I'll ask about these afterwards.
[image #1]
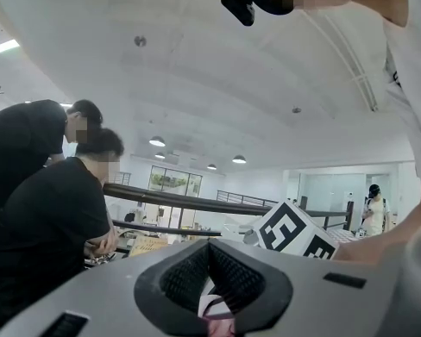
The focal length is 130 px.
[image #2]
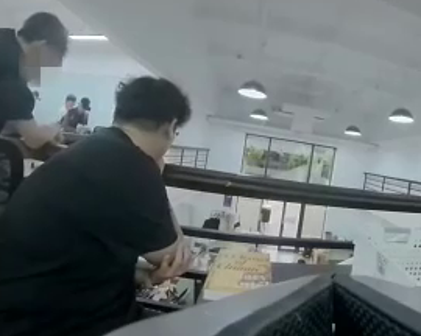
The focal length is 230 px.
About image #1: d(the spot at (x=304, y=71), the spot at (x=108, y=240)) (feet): 11.6
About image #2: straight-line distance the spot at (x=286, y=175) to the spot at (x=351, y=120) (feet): 8.2
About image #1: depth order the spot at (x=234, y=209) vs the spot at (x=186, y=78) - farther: spot at (x=186, y=78)
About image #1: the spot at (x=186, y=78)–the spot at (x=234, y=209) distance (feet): 10.6
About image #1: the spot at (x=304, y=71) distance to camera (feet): 6.3
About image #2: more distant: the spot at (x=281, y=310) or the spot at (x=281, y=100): spot at (x=281, y=100)
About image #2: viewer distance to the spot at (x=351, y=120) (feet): 18.3
